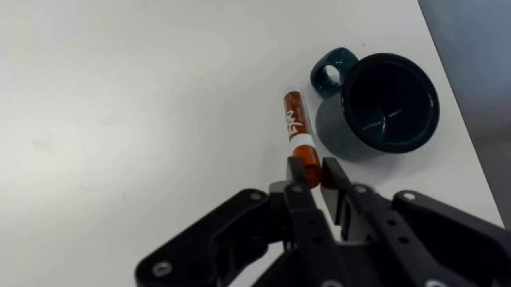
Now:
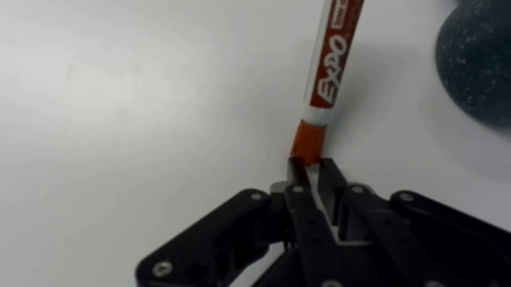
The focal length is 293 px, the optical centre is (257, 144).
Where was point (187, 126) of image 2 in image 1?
[198, 207]
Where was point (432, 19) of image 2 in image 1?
[311, 111]
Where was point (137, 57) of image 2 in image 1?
[159, 177]
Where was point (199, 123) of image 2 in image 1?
[204, 203]
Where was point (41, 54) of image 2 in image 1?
[105, 190]
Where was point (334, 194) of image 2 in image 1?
on the gripper
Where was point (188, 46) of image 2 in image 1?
[186, 163]
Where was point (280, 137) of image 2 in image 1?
hidden
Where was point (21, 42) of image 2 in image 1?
[91, 187]
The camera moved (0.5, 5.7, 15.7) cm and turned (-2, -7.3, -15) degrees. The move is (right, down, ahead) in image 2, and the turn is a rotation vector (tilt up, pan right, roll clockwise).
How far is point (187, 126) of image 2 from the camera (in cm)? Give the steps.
Match in image 1: (198, 207)
Lens distortion: small
Corrected for the turn = (198, 207) rotated by (2, 7.3, 15) degrees = (223, 183)
Disparity in y = 183 - 126 = 57 px
Pixels from centre = 183 - 144 = 39 px
Depth = (focal length * move down - pixels from centre * move ahead) / disparity = (293 * 5.7 - 39 * 15.7) / 57 = (1670.1 - 612.3) / 57 = 1057.8 / 57 = 18.6 cm
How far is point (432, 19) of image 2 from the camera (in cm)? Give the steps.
Match in image 1: (311, 111)
Lens distortion: small
Corrected for the turn = (311, 111) rotated by (2, 7.3, 15) degrees = (359, 120)
Disparity in y = 120 - 19 = 101 px
Pixels from centre = 120 - 144 = -24 px
Depth = (focal length * move down - pixels from centre * move ahead) / disparity = (293 * 5.7 - (-24) * 15.7) / 101 = (1670.1 - (-376.8)) / 101 = 2046.9 / 101 = 20.3 cm
